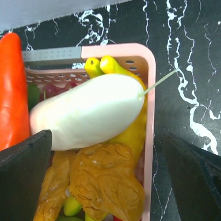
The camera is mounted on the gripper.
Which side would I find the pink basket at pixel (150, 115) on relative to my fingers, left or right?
right

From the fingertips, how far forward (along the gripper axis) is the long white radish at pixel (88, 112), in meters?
0.008 m

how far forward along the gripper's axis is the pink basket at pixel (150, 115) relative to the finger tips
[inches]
0.6 in

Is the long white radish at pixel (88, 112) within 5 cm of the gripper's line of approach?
yep

